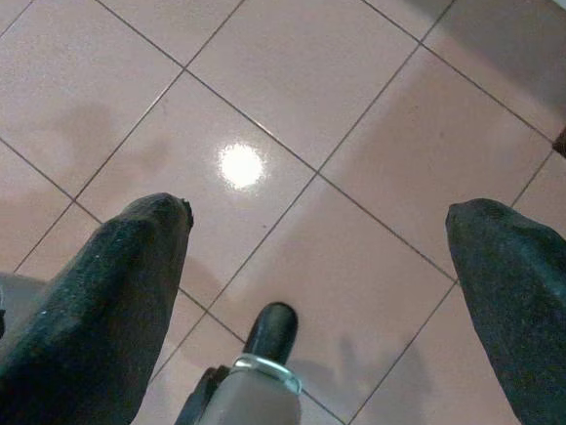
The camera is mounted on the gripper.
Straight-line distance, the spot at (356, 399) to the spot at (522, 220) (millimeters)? around 622 mm
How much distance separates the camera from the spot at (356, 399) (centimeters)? around 62 cm
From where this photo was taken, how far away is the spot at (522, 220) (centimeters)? around 8 cm
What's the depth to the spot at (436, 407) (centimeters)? around 62 cm
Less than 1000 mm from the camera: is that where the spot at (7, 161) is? yes
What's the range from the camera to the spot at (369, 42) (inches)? around 26 in
